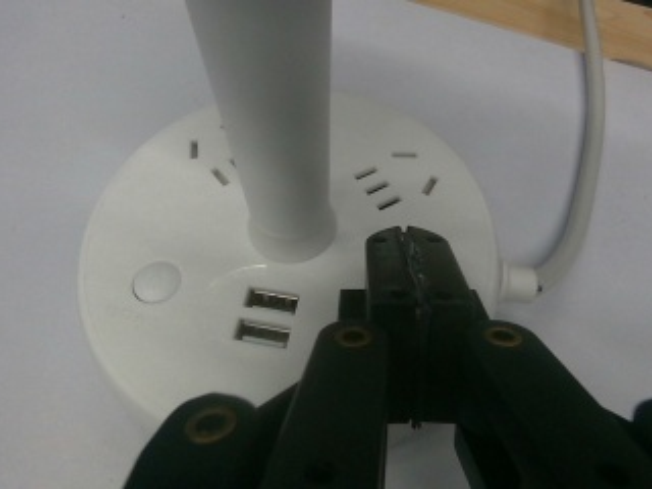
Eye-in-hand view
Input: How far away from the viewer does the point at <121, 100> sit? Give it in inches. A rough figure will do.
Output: 8
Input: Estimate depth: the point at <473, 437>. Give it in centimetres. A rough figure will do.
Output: 7
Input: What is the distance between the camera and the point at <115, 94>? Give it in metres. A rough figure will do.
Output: 0.20
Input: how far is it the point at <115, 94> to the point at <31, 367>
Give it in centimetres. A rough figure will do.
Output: 12
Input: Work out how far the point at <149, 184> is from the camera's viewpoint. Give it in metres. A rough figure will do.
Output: 0.13
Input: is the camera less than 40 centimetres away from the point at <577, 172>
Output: yes
